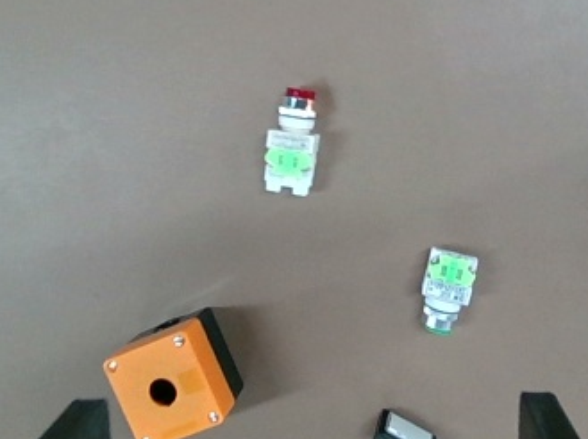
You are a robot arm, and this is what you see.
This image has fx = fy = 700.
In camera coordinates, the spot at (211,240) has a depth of fifty-nine centimetres.
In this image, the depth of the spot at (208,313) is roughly fifty-nine centimetres.
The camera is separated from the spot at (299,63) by fifty-five centimetres.
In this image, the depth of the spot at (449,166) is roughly fifty-four centimetres.
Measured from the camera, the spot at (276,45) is fifty-five centimetres away.
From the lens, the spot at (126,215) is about fifty-nine centimetres away.
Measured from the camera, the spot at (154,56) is fifty-seven centimetres away.
